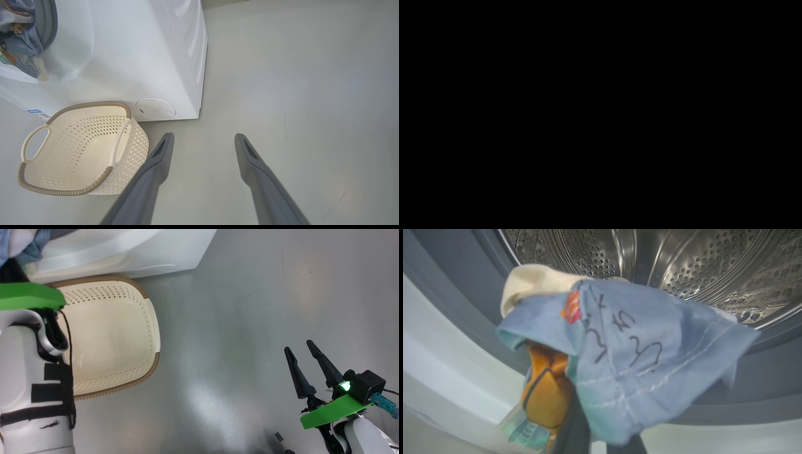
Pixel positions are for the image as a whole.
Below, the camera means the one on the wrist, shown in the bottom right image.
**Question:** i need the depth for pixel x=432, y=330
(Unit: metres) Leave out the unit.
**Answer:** 0.12

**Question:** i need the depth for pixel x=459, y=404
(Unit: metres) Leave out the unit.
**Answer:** 0.15

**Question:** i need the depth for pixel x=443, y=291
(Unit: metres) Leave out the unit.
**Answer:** 0.10

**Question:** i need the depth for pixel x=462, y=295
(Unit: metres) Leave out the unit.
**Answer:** 0.11

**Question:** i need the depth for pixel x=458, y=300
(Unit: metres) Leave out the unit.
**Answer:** 0.10

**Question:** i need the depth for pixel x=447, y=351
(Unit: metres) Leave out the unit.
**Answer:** 0.13

